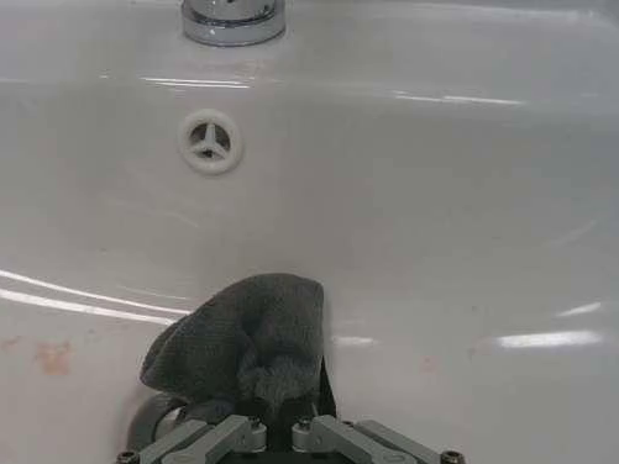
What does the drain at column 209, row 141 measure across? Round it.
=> 3 centimeters
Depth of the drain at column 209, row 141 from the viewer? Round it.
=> 21 centimeters
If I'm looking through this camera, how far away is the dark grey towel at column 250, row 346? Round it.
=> 21 centimeters
